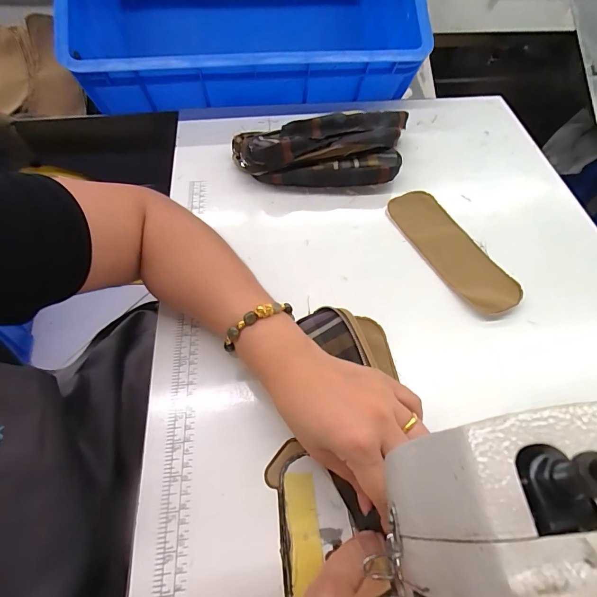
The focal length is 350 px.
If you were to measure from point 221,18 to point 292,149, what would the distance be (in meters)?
0.49

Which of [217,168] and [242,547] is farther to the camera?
[217,168]

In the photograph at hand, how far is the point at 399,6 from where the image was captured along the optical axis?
1.891 ft

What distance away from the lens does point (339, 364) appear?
0.930 feet

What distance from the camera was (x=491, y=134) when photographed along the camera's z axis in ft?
1.73

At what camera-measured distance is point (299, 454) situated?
0.30 meters

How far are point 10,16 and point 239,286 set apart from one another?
0.82 meters

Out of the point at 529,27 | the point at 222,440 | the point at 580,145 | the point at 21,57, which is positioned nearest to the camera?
the point at 222,440

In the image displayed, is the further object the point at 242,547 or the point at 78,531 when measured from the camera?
the point at 78,531

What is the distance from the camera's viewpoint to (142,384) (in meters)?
0.41

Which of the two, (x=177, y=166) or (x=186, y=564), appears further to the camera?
(x=177, y=166)

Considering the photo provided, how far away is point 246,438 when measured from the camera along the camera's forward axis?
0.30m

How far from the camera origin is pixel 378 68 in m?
0.52

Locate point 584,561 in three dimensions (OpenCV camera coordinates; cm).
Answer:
(6.8, 6.2, 8.3)

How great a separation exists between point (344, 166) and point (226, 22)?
1.700 feet

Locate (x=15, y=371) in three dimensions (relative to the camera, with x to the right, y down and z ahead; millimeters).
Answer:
(-204, 53, 253)

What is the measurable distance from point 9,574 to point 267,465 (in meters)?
0.18

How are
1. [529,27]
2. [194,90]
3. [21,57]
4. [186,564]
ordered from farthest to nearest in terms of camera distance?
[529,27]
[21,57]
[194,90]
[186,564]

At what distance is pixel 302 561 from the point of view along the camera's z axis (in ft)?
0.86

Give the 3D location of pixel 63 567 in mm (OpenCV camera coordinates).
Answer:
(-187, 214, 279)

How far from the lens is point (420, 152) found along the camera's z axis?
50.1 centimetres

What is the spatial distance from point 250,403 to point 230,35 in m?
0.79

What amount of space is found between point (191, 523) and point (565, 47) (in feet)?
6.82
